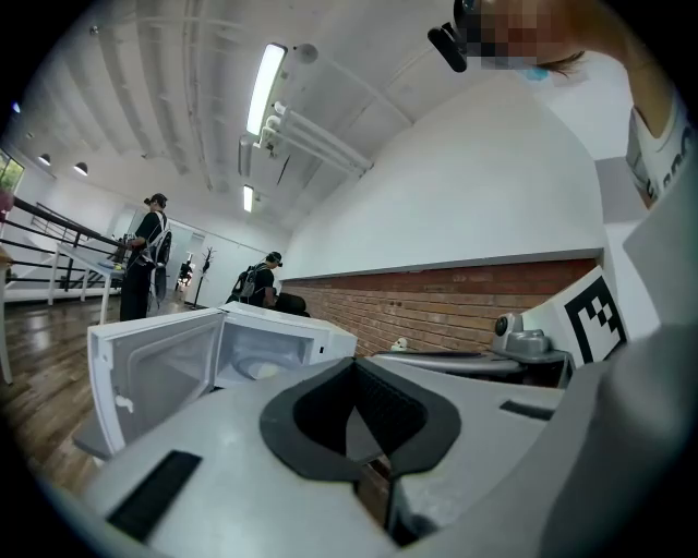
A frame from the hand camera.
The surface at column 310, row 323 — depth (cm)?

around 58.8 centimeters

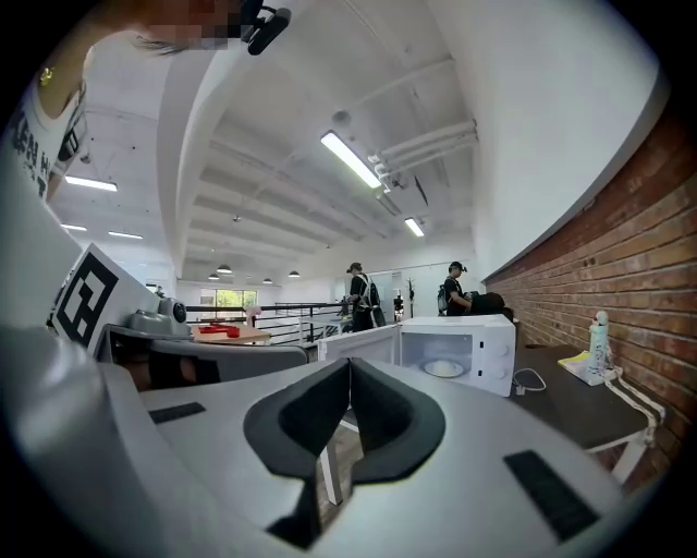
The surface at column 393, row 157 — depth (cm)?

around 179.9 centimeters

